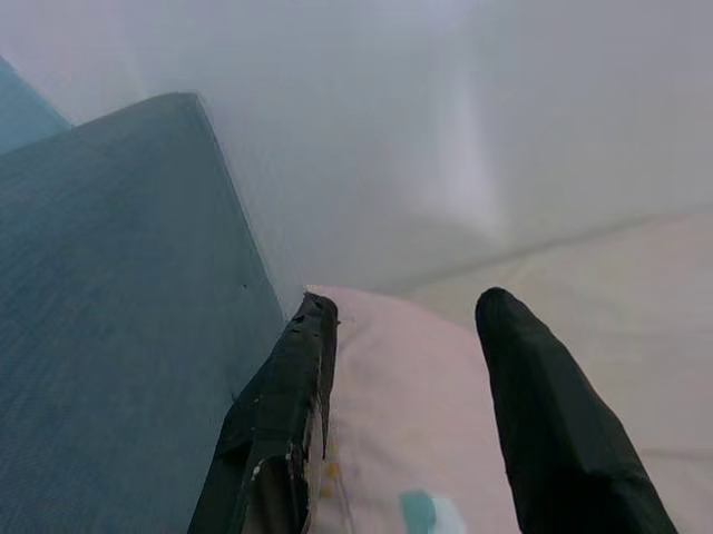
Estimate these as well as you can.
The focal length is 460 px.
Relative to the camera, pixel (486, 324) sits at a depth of 9.5 centimeters.
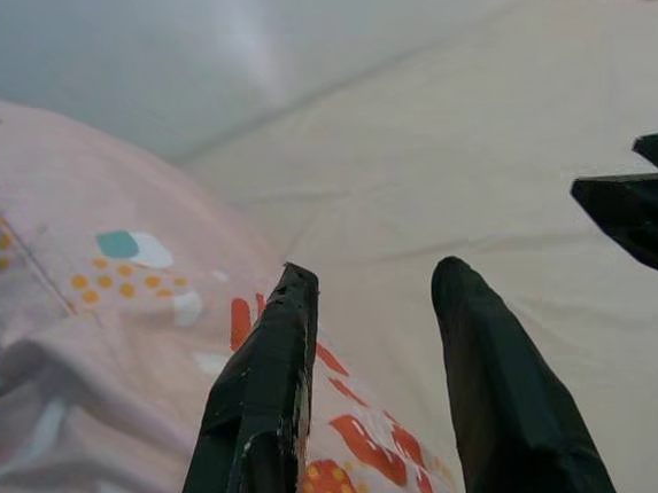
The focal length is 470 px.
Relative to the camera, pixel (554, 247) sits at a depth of 53.5 centimeters.
